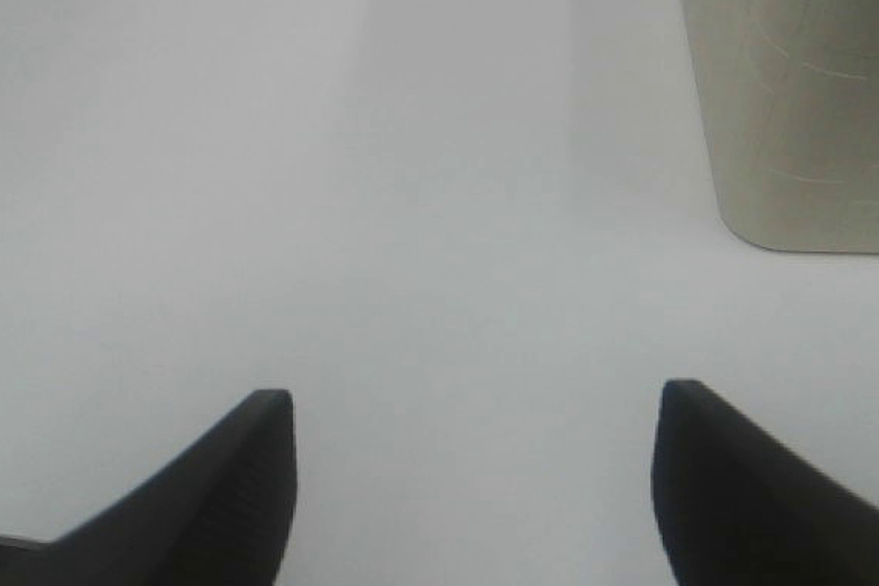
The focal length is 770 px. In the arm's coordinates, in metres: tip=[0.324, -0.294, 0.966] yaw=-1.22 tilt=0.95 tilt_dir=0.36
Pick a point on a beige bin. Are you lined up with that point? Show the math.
Beige bin: at (821, 100)
Where the gripper would land if lowered straight down: below the image
Gap right in the image ≈ 0.153 m
Gap up in the image ≈ 0.192 m
Image right, in the arm's axes = (cos(yaw), sin(yaw)) = (cos(-1.22), sin(-1.22)) = (0.344, -0.939)
Image up, in the arm's axes = (-sin(yaw), cos(yaw)) = (0.939, 0.344)
Move = gap right × image right + gap up × image up = 0.153 × (0.344, -0.939) + 0.192 × (0.939, 0.344) = (0.233, -0.078) m
Target = tip + move = (0.324, -0.294) + (0.233, -0.078) = (0.557, -0.372) m
Length of the move = √(0.233² + (-0.078)²) = 0.246 m
Lined up (within 0.02 m)? 0.246 ≥ 0.02, so no
